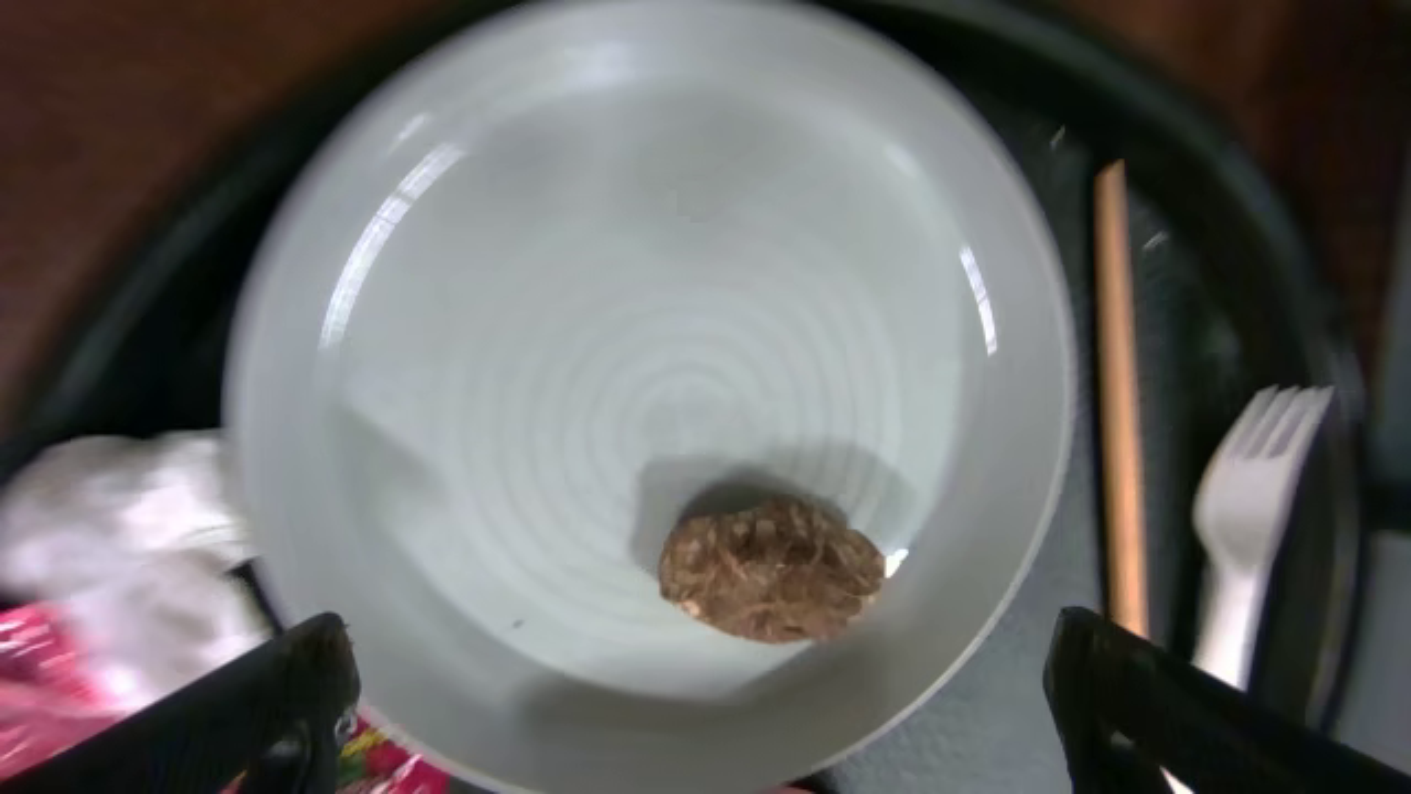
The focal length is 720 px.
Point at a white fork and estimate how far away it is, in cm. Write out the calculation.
Location: (1257, 464)
Edge pixels: (1196, 512), (1280, 537)
Apparent span = √((1280 − 1196)² + (537 − 512)²) = 88 px
Real span ≈ 2.6 cm
Depth = focal length × real span ÷ apparent span = 720 × 2.6 ÷ 88 = 21.3 cm
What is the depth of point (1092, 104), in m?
0.171
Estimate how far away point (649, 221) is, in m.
0.163
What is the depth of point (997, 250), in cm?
16.8
